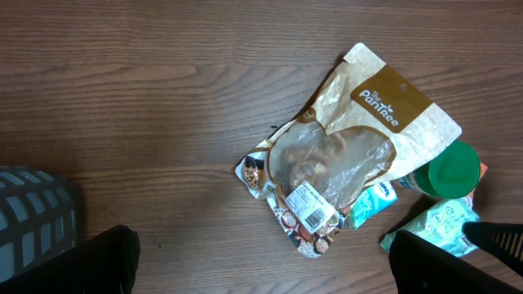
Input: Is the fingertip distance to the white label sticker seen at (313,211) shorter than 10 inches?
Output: yes
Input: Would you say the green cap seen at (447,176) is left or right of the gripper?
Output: right
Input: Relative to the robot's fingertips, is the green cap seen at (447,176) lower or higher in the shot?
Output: higher
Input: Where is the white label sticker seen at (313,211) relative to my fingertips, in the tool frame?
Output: 2.2 inches to the right, 4.7 inches down, 6.3 inches forward
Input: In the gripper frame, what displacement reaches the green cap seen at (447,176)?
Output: 8.0 inches to the right, 3.3 inches down, 6.9 inches forward
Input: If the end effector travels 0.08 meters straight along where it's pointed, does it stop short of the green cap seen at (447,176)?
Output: yes
